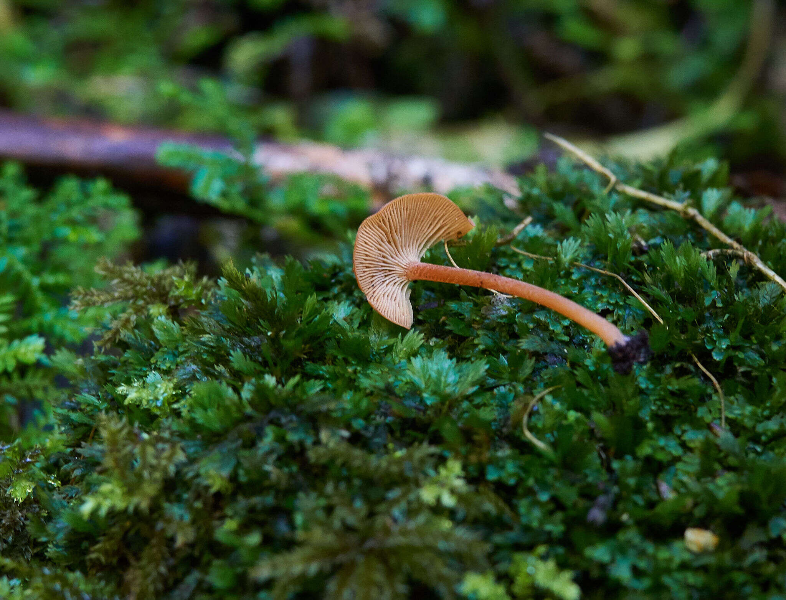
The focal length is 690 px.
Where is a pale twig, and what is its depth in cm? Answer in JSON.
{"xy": [603, 272], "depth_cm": 11.5}
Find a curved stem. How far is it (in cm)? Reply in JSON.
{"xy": [519, 292], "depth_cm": 10.9}
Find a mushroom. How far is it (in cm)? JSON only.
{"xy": [446, 221], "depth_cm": 12.0}
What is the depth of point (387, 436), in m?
0.095
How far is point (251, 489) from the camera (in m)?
0.091
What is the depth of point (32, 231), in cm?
15.6
